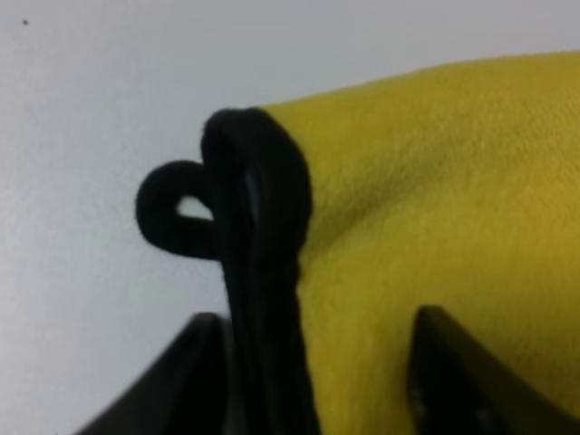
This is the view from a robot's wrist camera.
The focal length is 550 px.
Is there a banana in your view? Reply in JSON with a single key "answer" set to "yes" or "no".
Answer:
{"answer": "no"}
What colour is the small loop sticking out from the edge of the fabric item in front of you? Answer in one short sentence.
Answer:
The loop is black.
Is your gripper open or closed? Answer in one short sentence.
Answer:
My gripper is open, with a gap between its two dark fingertips.
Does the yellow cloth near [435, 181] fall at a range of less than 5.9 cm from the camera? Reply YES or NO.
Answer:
NO
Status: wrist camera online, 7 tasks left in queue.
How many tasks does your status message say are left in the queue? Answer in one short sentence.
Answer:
There are 7 tasks left in the queue.
